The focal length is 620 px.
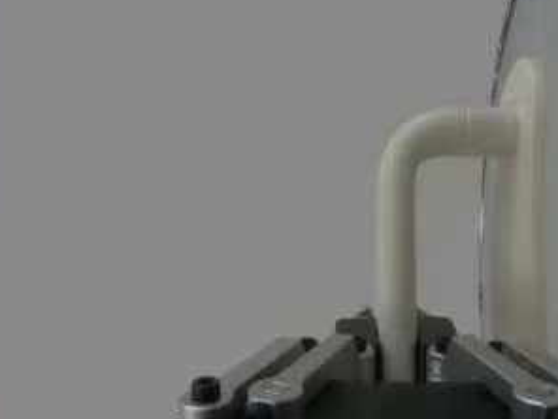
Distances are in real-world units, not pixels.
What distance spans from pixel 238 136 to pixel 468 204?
20.5 cm

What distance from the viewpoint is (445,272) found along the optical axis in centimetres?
51.8

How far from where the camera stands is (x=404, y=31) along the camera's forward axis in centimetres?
51.3

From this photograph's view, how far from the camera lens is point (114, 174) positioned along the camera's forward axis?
549 mm

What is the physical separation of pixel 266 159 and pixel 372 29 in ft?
0.47

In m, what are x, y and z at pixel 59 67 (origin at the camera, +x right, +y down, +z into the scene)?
(-0.185, -0.122, 0.554)

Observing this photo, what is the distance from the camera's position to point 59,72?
55.4 cm

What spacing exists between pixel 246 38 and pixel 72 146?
0.17 metres

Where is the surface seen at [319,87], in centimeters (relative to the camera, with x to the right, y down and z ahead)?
(3.5, -10.4, 52.4)

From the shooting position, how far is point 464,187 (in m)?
0.52

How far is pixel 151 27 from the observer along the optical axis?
540mm

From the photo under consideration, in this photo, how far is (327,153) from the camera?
0.53 meters

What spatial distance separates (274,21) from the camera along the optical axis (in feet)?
1.73

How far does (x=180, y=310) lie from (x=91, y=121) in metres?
0.18

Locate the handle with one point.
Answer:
(404, 225)
